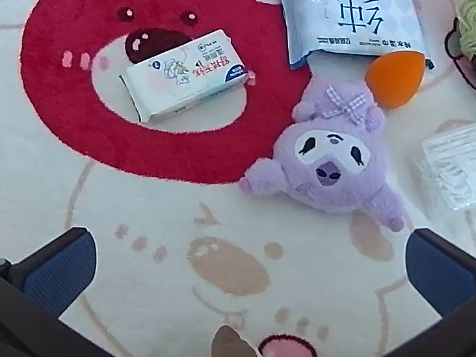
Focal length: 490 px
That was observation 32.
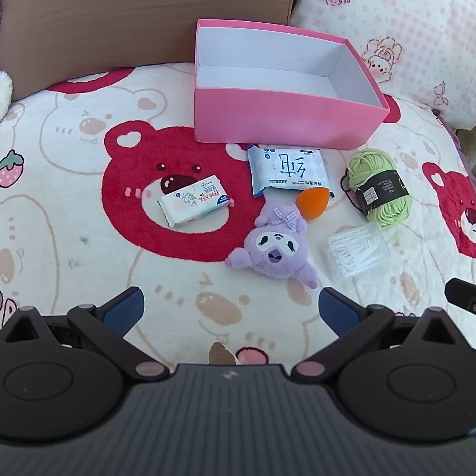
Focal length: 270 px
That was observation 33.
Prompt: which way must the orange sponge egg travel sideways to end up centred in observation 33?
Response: left

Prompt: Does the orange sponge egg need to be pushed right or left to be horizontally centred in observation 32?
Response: left

